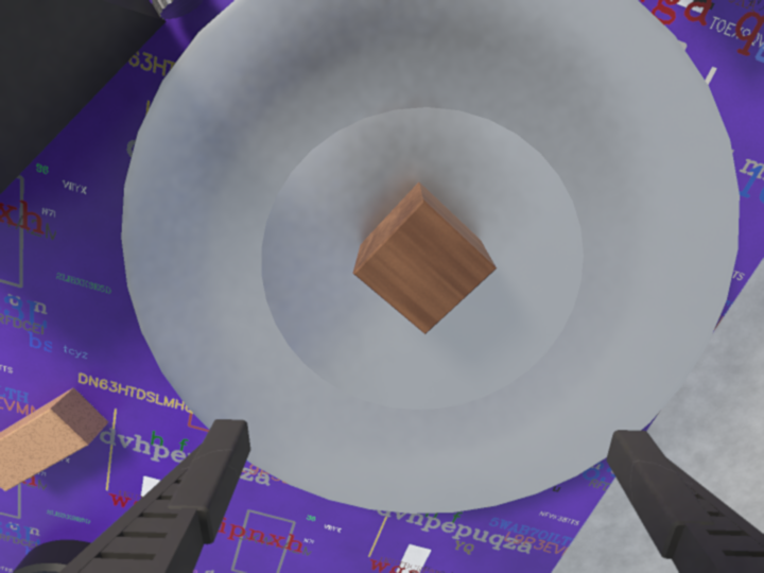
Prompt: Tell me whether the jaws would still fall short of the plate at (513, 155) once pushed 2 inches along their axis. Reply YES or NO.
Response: YES

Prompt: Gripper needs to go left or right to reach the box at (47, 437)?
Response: Left

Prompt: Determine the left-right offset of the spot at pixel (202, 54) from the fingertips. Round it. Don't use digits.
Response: Three inches left

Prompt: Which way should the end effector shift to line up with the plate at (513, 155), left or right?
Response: Right

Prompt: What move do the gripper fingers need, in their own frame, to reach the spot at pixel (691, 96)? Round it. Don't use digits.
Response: Four inches right, then three inches up, then four inches forward

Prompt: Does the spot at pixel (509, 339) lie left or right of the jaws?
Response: Right

